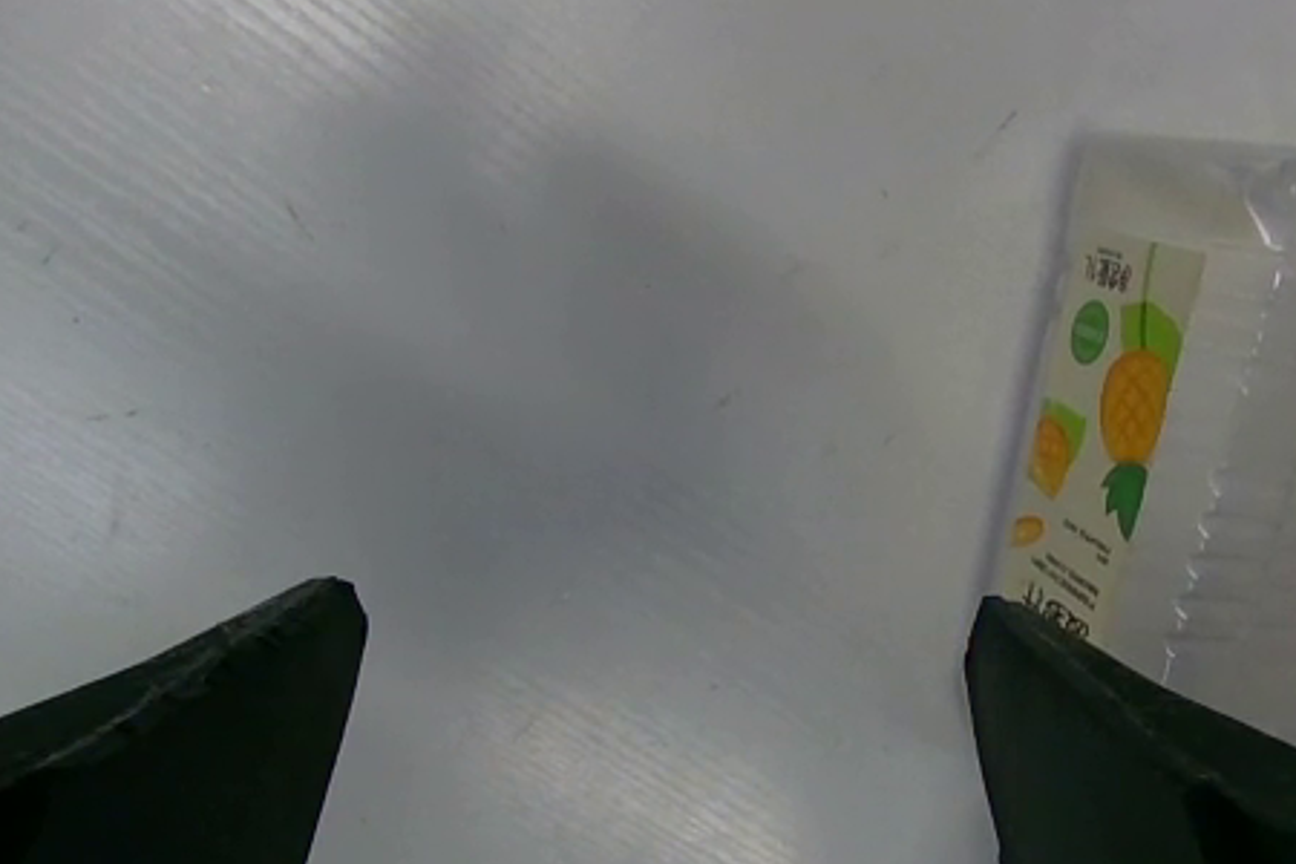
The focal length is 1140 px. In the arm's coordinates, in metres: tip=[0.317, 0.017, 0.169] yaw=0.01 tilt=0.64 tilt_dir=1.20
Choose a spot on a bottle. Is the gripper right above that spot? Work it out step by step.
Bottle: at (1265, 300)
Going straight down, the gripper lands at: (524, 379)
Offset right in the image ≈ 0.219 m
Offset up in the image ≈ 0.015 m
Image right, in the arm's axes = (cos(yaw), sin(yaw)) = (cos(0.01), sin(0.01)) = (1.000, 0.010)
Image up, in the arm's axes = (-sin(yaw), cos(yaw)) = (-0.010, 1.000)
Move = offset right · image right + offset up · image up = 0.219 · (1.000, 0.010) + 0.015 · (-0.010, 1.000) = (0.219, 0.017) m
New position = tip + move = (0.317, 0.017) + (0.219, 0.017) = (0.536, 0.034) m
Length of the move = √(0.219² + 0.017²) = 0.220 m
Lined up (within 0.02 m)? 0.220 ≥ 0.02, so no
